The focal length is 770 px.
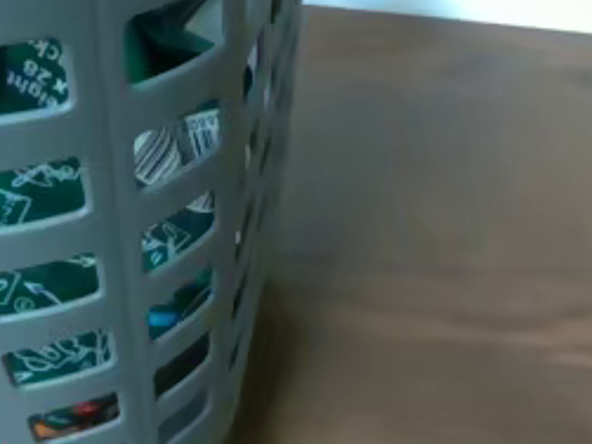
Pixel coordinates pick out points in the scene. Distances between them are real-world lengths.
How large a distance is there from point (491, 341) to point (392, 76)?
0.813 feet

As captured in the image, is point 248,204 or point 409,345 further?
point 409,345

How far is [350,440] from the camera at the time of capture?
29.3 cm

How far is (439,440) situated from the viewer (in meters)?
0.29

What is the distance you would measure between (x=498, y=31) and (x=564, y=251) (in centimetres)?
26.6

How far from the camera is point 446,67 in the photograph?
0.54 m

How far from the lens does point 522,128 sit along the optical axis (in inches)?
18.50

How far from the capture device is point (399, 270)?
14.52 inches

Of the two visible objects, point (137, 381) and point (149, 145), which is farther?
point (137, 381)

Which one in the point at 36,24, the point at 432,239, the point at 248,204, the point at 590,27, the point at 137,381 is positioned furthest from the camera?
the point at 590,27

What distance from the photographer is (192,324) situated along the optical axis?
190 mm

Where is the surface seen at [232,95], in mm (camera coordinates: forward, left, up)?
(157, 12, 26)

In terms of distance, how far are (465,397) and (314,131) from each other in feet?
0.70

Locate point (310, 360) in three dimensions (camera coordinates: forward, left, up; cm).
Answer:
(32.5, -0.7, -5.8)

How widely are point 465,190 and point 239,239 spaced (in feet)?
0.80

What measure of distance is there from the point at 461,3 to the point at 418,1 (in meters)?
0.03

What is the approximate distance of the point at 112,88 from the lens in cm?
12.7

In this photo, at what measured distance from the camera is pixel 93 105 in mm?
127

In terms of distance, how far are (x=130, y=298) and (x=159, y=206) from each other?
23 millimetres

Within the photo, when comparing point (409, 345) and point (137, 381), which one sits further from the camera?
point (409, 345)

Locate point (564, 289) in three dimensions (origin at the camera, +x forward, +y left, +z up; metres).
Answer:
(0.356, -0.129, -0.032)

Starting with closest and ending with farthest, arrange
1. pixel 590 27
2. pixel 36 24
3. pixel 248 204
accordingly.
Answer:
pixel 36 24 → pixel 248 204 → pixel 590 27

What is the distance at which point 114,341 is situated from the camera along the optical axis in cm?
16.9
